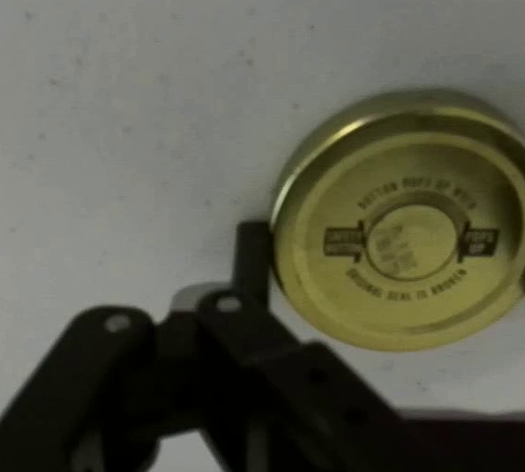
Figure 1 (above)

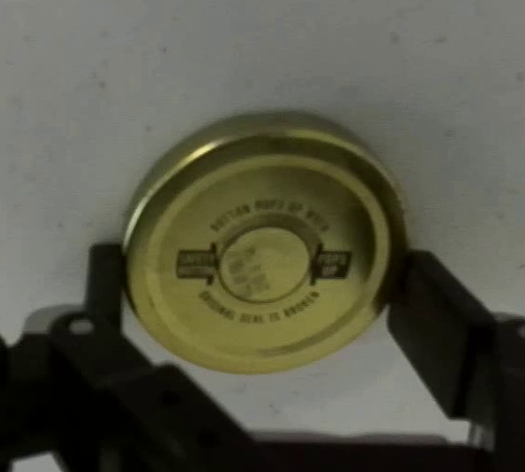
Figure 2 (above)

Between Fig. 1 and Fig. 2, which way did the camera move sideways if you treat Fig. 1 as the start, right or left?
Right.

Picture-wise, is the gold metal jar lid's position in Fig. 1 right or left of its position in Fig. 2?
Right.

